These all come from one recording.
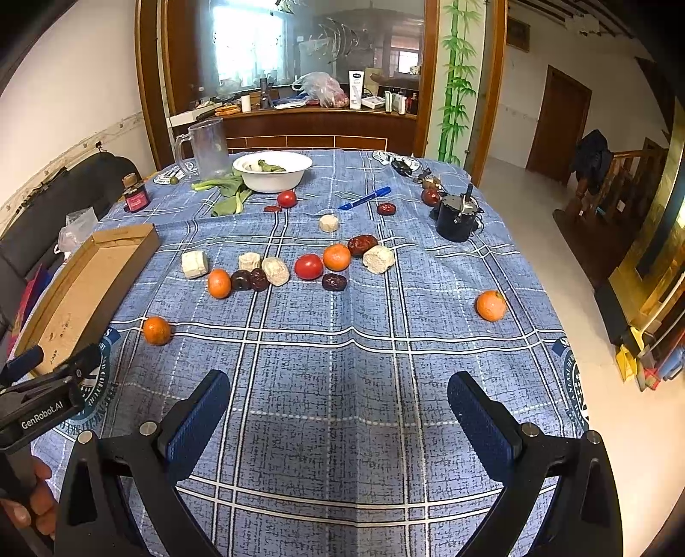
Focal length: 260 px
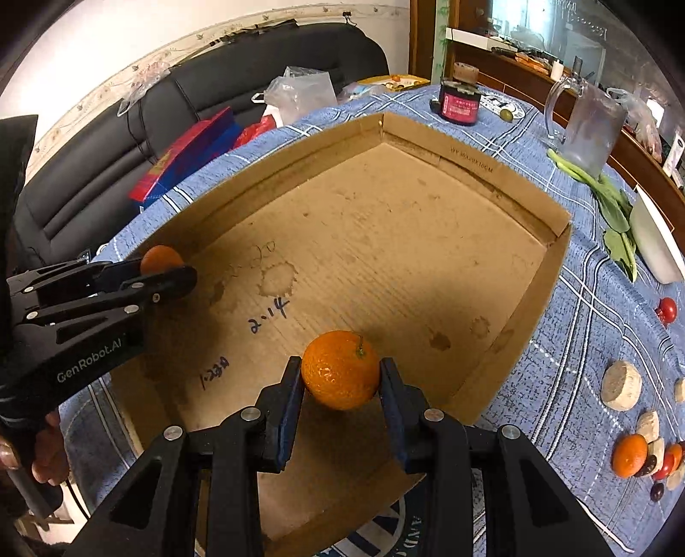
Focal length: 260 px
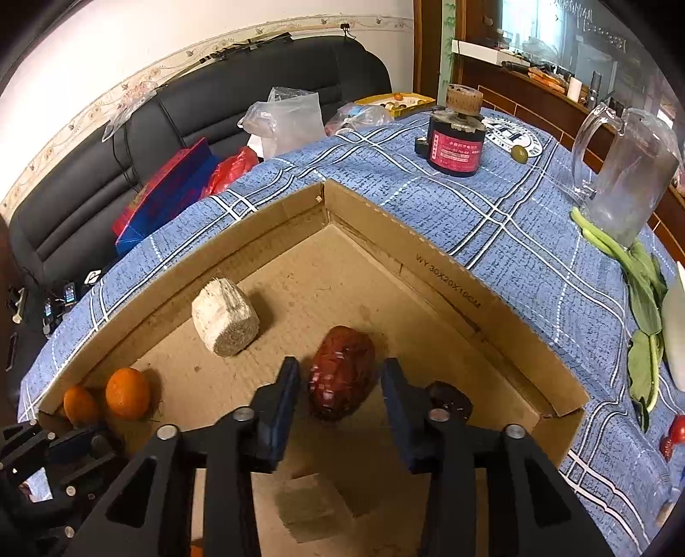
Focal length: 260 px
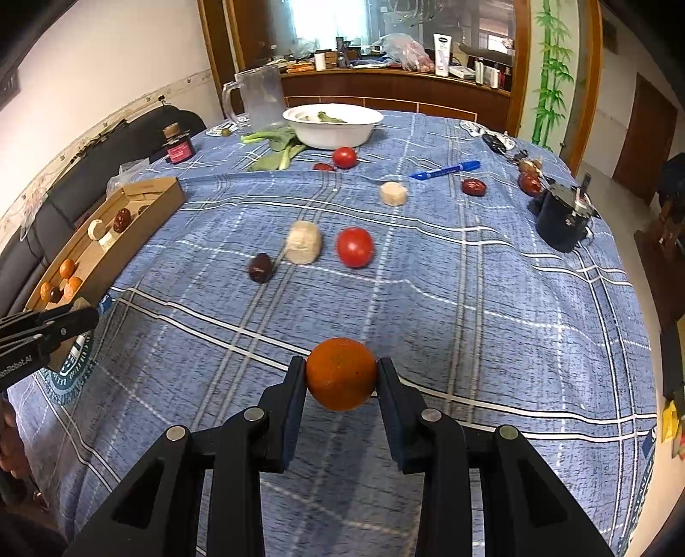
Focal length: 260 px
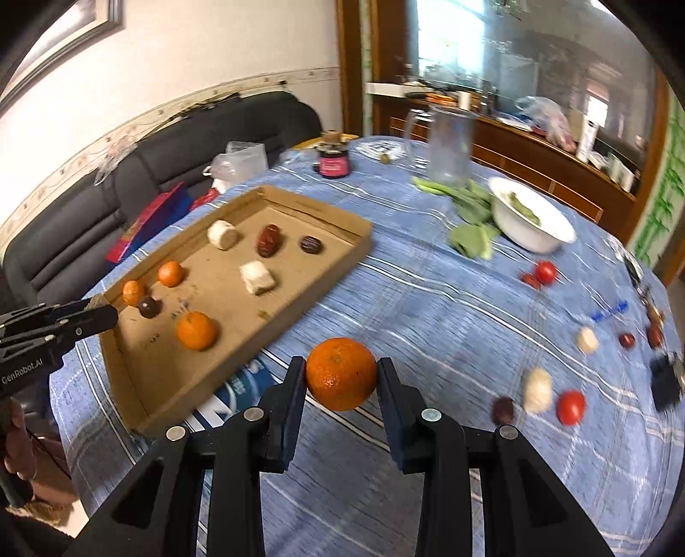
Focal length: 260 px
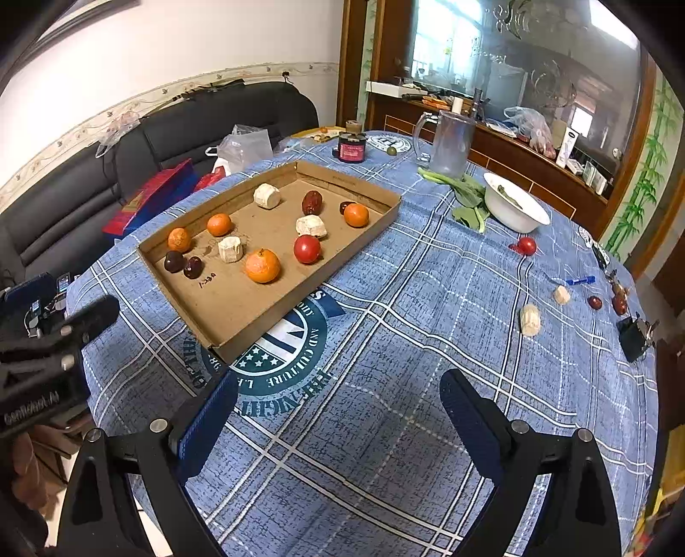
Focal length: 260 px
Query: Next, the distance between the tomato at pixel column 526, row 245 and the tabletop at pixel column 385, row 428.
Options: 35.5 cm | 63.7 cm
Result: 35.5 cm
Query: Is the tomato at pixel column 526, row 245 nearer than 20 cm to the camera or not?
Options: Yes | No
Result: No
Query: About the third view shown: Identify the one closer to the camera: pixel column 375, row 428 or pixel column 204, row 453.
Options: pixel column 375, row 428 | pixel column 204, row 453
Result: pixel column 204, row 453
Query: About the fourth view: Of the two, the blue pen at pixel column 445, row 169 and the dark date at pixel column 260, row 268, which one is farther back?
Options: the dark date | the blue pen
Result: the blue pen
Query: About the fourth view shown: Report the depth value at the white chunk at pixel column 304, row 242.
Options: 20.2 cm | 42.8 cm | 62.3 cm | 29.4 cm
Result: 20.2 cm
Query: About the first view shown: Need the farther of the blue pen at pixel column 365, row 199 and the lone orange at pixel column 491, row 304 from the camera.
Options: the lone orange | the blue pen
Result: the blue pen
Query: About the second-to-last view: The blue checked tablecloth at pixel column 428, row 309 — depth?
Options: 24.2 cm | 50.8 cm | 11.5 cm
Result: 24.2 cm
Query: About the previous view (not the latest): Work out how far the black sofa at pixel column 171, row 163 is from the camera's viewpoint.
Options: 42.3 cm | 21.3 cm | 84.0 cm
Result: 84.0 cm
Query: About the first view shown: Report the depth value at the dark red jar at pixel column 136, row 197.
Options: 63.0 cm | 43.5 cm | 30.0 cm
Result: 43.5 cm
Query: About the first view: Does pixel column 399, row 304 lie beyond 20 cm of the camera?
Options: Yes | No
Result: Yes
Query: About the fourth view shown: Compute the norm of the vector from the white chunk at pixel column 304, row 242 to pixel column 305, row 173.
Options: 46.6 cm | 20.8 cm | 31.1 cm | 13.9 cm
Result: 13.9 cm
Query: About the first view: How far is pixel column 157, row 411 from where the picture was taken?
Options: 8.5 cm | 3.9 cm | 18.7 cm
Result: 18.7 cm
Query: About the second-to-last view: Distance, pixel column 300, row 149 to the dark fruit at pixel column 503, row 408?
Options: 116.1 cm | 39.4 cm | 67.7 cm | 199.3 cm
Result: 116.1 cm
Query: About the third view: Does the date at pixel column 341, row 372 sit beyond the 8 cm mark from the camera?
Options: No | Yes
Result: Yes
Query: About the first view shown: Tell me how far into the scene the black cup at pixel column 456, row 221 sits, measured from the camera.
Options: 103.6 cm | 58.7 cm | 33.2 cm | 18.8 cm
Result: 33.2 cm
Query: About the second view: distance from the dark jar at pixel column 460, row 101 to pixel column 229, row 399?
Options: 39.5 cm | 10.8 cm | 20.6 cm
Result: 39.5 cm
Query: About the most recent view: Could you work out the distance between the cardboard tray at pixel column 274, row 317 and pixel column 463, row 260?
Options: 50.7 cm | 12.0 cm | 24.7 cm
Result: 24.7 cm
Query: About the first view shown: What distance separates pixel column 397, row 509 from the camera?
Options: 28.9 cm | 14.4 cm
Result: 14.4 cm
